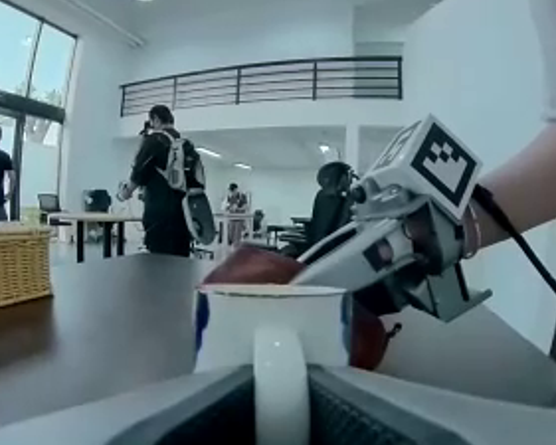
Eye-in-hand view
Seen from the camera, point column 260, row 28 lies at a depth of 4.93 meters.
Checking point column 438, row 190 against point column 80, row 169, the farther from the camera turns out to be point column 80, row 169.
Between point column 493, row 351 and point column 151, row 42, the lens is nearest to point column 493, row 351.
